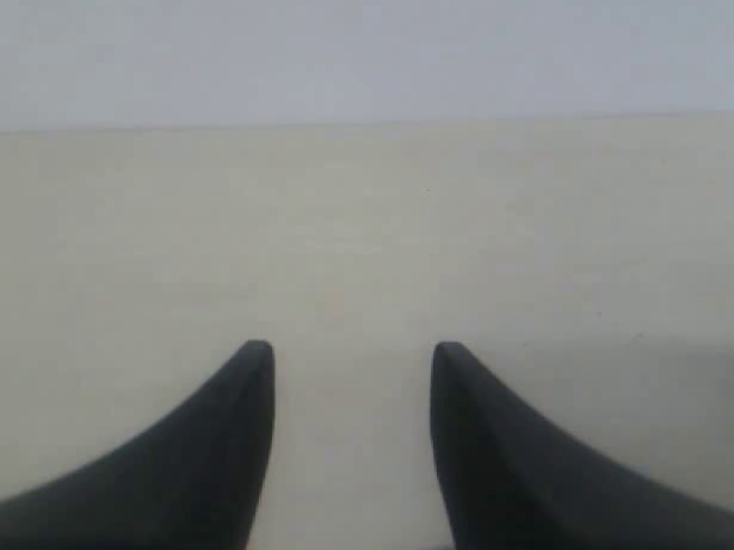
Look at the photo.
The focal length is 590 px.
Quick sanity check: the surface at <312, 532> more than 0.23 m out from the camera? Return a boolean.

True

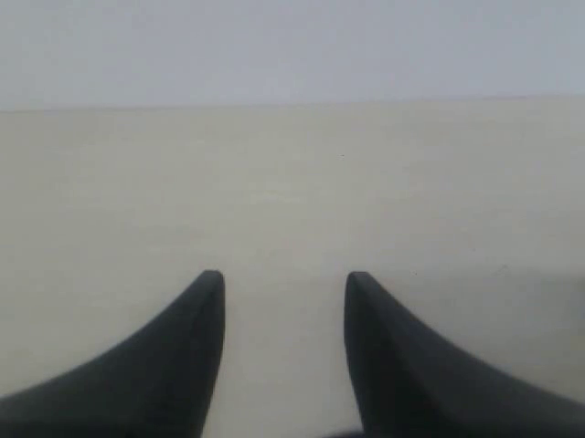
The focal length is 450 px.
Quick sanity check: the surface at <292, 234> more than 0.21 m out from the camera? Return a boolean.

True

